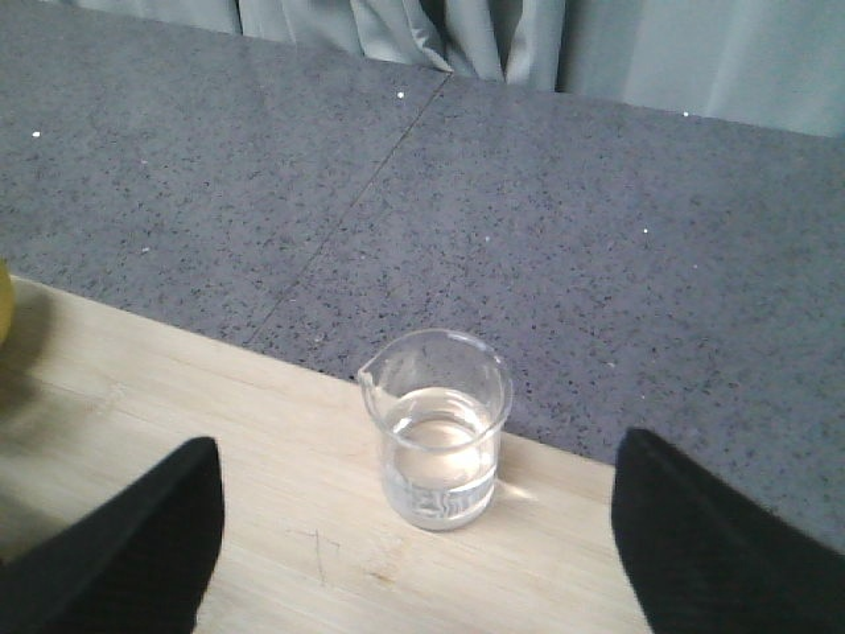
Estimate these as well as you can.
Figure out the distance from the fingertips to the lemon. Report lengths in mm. The lemon is 258 mm away.
